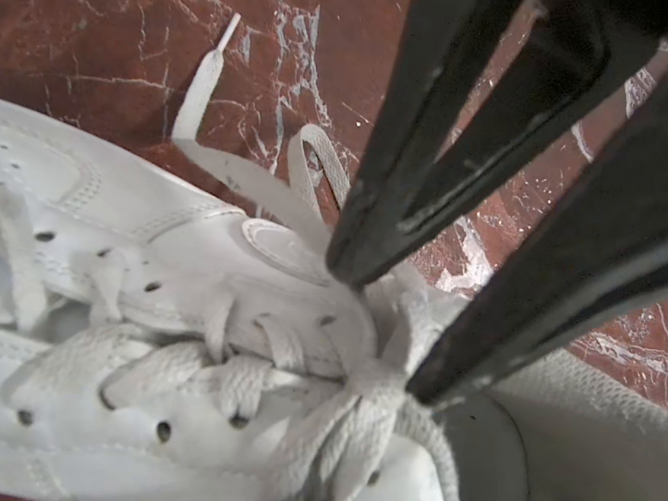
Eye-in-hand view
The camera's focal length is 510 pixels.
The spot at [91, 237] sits 0.12m from the camera.
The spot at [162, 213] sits 0.14m from the camera.
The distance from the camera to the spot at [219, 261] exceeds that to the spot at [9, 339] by 0.03m.
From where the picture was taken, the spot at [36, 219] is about 0.11m away.
